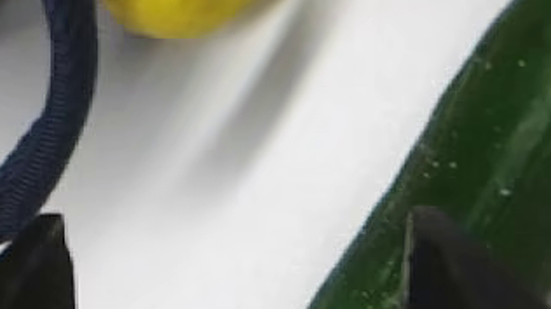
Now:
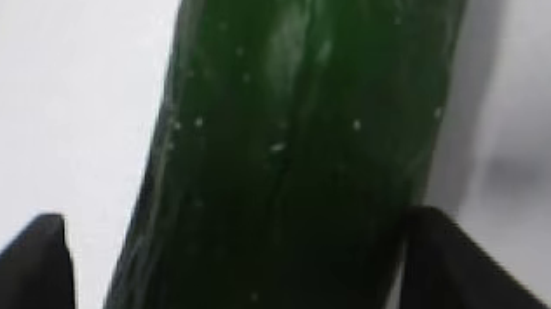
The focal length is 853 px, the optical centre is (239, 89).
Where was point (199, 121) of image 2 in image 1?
[453, 164]
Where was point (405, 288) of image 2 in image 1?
on the gripper
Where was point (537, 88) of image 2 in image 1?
out of view
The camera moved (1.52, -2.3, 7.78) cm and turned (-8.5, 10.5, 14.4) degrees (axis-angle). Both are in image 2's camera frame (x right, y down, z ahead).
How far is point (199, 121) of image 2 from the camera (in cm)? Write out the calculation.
Same point in image 1: (453, 164)
Lens distortion: small
Without the rotation = (453, 164) rotated by (8.5, -10.5, -14.4) degrees = (290, 3)
Disparity in y = 3 - 121 = -118 px
Pixels from centre = 3 - 89 = -86 px
Depth = (focal length * move down - pixels from centre * move ahead) / disparity = (853 * (-2.3) - (-86) * 7.78) / (-118) = (-1961.9 - (-669.08)) / (-118) = -1292.82 / (-118) = 11.0 cm
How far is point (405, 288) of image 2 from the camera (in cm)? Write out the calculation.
Same point in image 1: it moves with the camera, so can't triangulate
Depth by eye: about 11.0 cm
